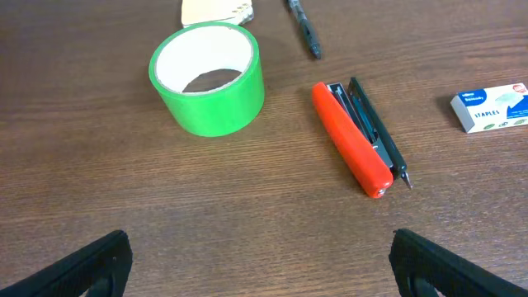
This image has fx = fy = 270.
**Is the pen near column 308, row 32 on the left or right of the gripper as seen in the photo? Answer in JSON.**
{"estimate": "right"}

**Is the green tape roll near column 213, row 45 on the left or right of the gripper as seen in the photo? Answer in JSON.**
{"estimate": "left"}

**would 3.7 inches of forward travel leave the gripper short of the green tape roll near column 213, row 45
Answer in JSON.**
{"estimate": true}

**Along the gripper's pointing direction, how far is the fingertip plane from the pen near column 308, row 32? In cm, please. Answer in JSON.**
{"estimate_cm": 23.5}

